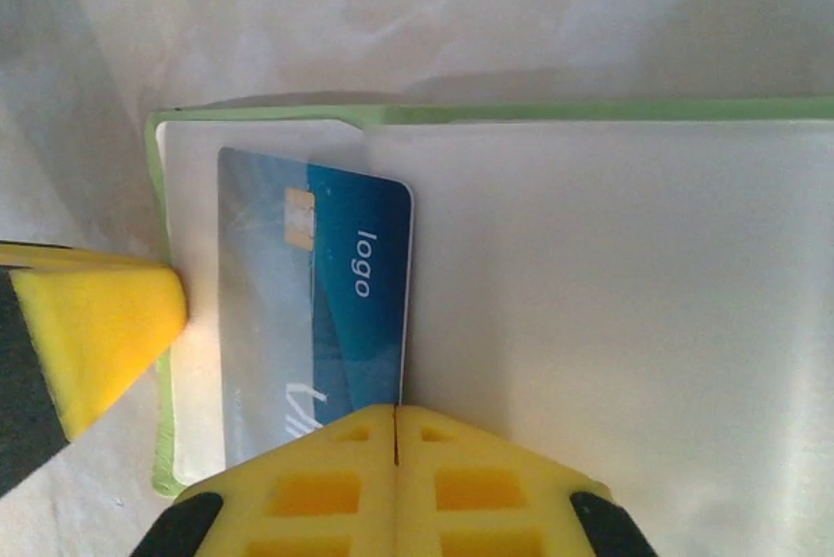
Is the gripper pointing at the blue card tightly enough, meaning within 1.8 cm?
No

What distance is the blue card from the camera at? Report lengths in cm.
About 10.8 cm

